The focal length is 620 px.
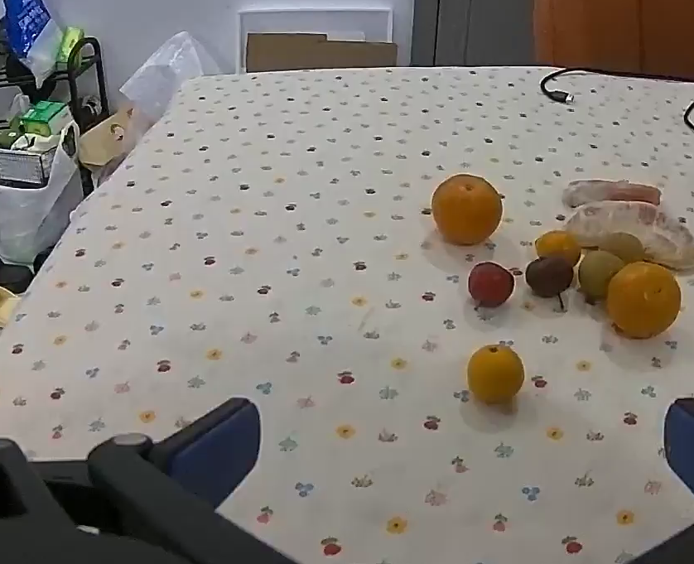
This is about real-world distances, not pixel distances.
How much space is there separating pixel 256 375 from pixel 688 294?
245 millimetres

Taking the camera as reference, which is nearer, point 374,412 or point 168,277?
point 374,412

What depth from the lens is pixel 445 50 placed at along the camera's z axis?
176.4 centimetres

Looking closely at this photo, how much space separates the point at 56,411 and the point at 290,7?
168.9 centimetres

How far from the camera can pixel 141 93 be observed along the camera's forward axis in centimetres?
163.4

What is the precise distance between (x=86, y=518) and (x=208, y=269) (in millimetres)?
271

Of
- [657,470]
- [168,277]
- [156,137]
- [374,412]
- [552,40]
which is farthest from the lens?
[552,40]

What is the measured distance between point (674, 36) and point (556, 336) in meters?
0.729

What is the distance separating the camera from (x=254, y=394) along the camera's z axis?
277 mm

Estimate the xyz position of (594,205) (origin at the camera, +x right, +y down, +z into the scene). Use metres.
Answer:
(0.158, -0.049, 0.371)

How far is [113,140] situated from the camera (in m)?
1.725

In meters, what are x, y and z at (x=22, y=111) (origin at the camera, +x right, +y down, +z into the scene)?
(-1.039, -0.506, 1.690)

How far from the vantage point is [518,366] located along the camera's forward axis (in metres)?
0.261

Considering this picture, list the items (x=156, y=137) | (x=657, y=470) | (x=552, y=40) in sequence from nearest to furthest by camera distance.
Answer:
(x=657, y=470) → (x=156, y=137) → (x=552, y=40)

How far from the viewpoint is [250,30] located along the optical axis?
1725 millimetres

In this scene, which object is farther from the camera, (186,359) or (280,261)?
(280,261)

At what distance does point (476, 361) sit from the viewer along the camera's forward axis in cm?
26.3

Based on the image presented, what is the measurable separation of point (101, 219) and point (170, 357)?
6.04 inches

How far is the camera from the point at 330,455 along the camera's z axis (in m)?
0.249

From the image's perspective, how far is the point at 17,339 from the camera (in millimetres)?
306

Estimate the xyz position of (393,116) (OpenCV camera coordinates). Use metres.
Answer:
(0.039, -0.145, 0.527)

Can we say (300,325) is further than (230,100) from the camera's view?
No

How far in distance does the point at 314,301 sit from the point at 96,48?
1785 millimetres
